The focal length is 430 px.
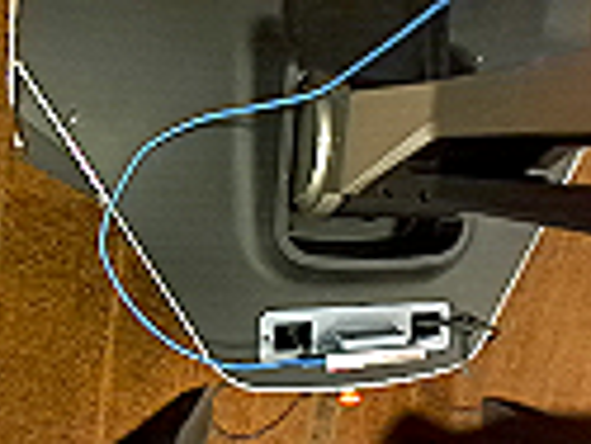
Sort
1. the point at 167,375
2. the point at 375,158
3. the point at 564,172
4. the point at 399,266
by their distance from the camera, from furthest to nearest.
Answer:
the point at 167,375, the point at 564,172, the point at 399,266, the point at 375,158

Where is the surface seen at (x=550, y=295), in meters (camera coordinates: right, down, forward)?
(0.564, 0.163, 0.989)

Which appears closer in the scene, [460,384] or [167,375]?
[167,375]

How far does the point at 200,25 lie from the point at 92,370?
56.1 centimetres

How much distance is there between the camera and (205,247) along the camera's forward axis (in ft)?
1.237

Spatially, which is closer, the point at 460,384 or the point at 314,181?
the point at 314,181

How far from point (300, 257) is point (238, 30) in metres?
0.211

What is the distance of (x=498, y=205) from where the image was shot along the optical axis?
0.220 metres

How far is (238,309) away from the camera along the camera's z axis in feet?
1.294

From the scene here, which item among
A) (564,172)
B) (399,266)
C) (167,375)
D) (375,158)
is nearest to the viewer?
(375,158)

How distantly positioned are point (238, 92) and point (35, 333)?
0.516 metres

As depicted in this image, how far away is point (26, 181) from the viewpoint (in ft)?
1.970

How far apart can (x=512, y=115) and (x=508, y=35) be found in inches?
14.25

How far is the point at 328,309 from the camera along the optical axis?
1.397 feet

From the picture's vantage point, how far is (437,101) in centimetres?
25.0

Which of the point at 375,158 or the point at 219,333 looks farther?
the point at 219,333

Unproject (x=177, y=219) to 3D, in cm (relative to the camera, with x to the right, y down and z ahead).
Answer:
(-10.3, -0.2, 36.7)

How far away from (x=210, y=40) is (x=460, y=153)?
9.28 inches

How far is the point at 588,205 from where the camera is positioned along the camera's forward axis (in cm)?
18.2

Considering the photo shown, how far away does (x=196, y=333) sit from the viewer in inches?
15.18

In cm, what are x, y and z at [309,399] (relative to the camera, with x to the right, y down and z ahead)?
(2.6, 33.4, 81.1)

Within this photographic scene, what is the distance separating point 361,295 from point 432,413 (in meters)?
0.664

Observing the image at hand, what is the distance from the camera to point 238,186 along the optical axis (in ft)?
1.241
